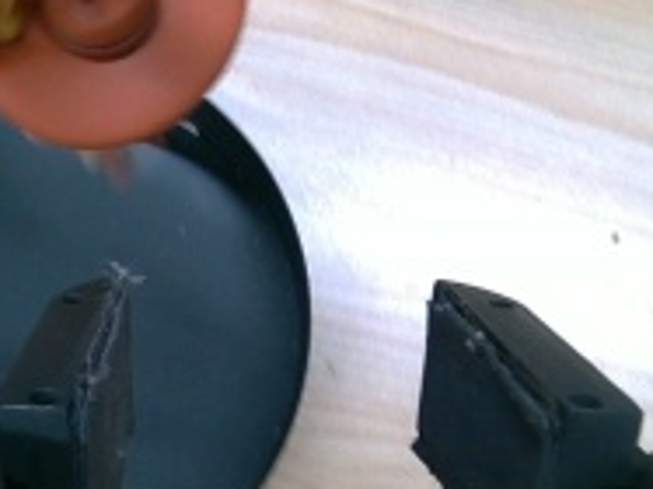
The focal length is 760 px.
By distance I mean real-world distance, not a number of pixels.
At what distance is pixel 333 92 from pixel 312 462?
10.9 cm

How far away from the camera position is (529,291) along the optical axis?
0.223 m

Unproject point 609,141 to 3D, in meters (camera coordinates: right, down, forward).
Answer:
(0.080, -0.029, 0.237)

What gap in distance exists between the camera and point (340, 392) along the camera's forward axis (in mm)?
211

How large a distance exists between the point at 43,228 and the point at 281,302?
0.237 ft

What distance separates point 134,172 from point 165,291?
0.121 ft

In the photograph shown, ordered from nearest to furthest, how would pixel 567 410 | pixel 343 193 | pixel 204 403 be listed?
pixel 567 410 → pixel 204 403 → pixel 343 193

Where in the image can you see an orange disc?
[151,15]

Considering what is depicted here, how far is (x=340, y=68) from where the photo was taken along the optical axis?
237mm

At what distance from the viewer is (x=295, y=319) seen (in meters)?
0.213

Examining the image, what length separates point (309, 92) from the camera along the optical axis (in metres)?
0.234

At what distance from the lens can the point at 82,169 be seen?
0.219 metres

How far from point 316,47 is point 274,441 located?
0.390ft

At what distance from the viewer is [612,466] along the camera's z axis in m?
0.075

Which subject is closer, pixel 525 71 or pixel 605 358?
pixel 605 358

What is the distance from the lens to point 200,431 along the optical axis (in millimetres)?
203

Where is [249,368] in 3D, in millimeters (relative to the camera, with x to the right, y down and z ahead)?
(-22, 35, 209)

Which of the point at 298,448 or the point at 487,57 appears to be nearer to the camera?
the point at 298,448
